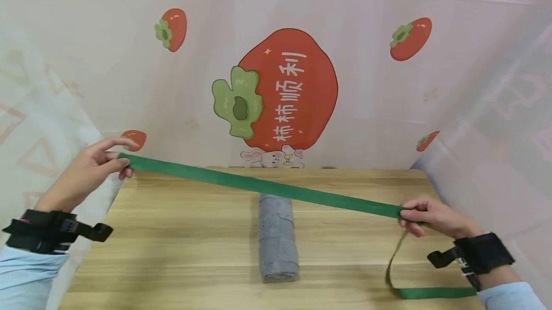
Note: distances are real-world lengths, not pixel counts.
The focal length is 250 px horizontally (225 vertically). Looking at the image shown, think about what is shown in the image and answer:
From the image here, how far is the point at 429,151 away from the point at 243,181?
0.67 meters

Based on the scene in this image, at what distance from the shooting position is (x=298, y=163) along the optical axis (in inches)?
32.76

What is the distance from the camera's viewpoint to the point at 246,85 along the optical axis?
1.904ft

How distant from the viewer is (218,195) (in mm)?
755

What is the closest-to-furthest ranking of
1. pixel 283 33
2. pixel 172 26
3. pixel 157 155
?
1. pixel 172 26
2. pixel 283 33
3. pixel 157 155

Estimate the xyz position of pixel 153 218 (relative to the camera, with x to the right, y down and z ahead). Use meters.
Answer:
(-0.350, 0.203, 0.702)

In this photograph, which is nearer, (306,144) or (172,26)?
(172,26)

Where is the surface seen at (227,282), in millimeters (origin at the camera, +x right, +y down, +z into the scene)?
(-114, 339, 571)

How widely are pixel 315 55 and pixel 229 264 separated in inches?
22.87

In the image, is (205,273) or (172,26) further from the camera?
(205,273)

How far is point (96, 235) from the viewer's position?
0.37 m

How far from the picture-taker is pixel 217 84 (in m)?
0.60

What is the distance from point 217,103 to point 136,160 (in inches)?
11.45

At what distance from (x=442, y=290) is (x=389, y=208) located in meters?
0.34

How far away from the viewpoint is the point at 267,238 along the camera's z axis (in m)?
0.57

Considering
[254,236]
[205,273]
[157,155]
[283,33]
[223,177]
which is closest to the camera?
[223,177]

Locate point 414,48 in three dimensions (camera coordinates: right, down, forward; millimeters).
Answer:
(289, -247, 519)

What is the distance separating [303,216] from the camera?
0.70m

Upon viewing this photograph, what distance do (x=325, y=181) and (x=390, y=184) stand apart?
0.723ft

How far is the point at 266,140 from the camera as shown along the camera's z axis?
75.3cm

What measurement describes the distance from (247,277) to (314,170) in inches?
16.75

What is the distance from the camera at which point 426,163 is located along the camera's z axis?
0.81m

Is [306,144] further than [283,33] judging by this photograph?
Yes
